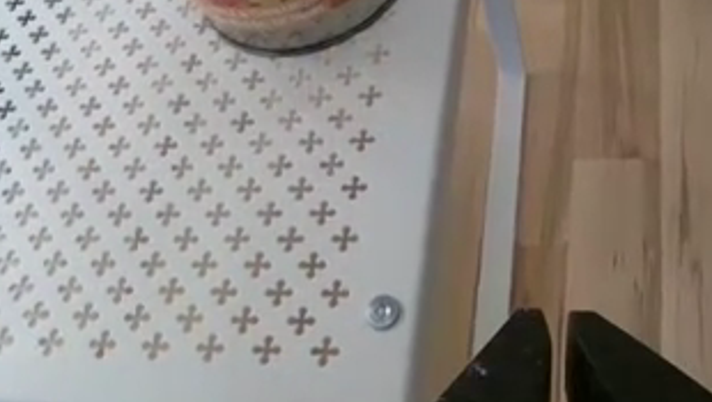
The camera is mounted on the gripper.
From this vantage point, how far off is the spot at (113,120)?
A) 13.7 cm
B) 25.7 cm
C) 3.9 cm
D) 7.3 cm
B

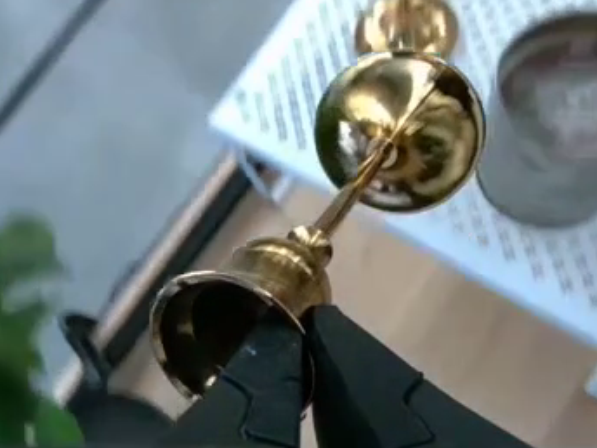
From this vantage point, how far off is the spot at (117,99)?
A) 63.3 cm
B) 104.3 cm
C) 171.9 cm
C

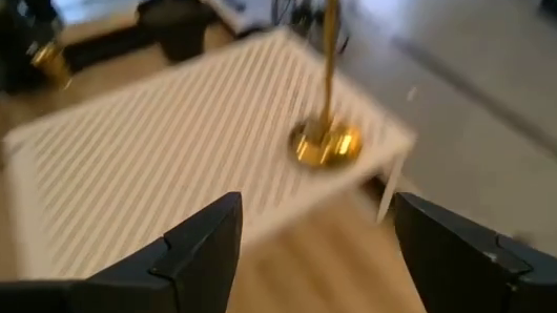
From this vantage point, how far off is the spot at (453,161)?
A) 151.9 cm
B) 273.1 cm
A

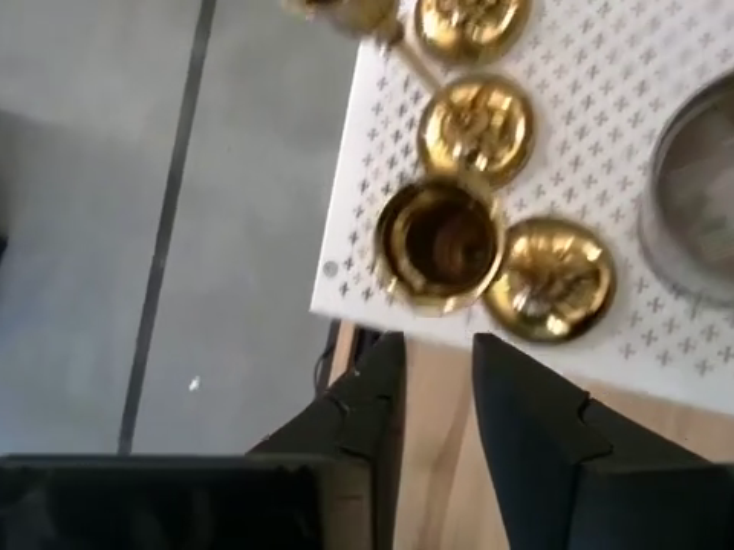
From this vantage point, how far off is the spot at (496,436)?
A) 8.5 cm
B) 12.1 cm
A

